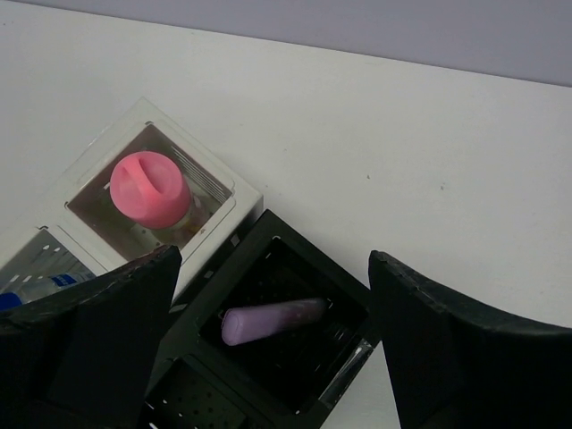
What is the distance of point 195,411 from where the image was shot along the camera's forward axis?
298mm

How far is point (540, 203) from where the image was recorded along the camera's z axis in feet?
1.248

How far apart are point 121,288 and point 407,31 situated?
0.381m

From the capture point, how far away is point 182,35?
1.280 feet

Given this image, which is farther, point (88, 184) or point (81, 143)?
point (81, 143)

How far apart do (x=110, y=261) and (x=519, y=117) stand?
443mm

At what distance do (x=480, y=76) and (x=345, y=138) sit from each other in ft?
0.604

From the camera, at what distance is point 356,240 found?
0.357 meters

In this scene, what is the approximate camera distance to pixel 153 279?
0.407 feet

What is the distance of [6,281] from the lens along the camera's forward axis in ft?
0.704

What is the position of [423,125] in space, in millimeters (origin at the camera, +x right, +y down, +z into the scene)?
(152, -103, 389)

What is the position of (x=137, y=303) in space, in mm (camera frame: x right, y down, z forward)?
(-47, 27, 111)

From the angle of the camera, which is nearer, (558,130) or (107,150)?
(107,150)

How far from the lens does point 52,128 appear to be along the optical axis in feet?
1.172

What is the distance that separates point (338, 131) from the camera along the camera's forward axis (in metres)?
0.380

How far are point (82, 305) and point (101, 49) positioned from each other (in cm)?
39.0

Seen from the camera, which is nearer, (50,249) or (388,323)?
(388,323)
